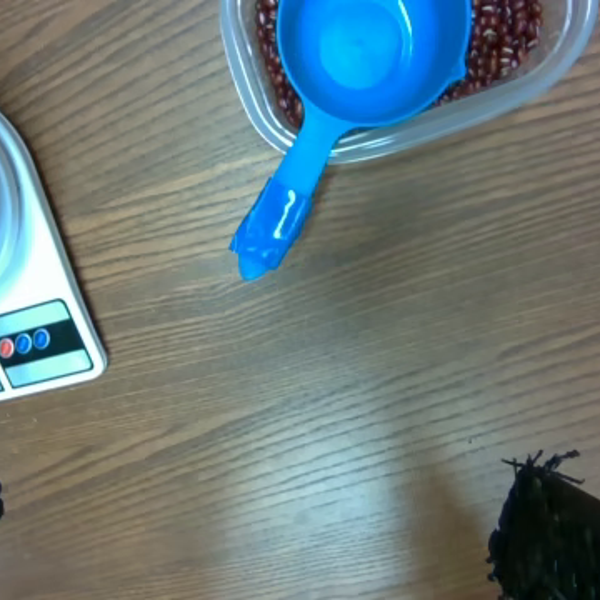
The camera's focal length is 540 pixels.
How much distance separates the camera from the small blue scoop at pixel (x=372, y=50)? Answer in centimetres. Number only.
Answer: 26.5
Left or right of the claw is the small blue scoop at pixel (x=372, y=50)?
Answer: right
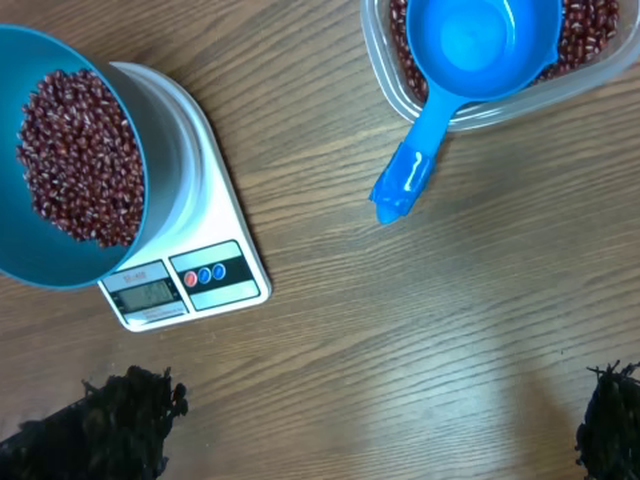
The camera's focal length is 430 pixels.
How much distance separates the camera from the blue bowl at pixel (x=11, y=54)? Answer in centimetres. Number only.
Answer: 28.2
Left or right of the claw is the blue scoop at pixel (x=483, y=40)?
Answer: right
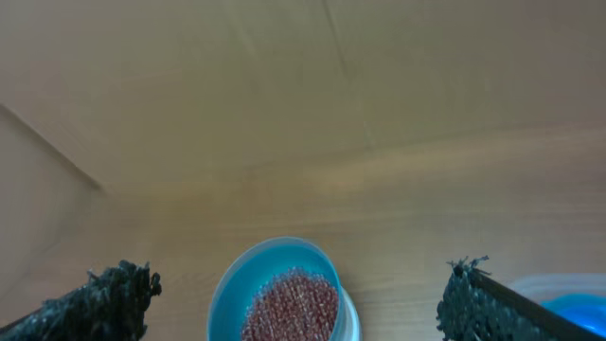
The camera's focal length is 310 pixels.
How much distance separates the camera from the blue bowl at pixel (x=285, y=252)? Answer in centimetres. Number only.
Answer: 40.5
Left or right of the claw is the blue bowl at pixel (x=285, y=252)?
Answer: left
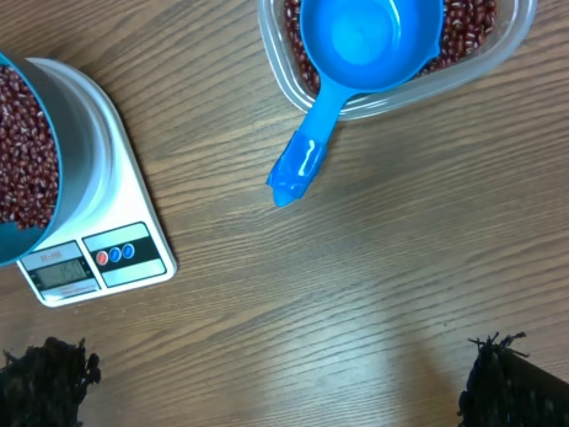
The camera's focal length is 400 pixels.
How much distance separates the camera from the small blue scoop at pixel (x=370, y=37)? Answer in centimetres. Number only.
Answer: 26.3
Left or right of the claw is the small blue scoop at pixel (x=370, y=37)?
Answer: right
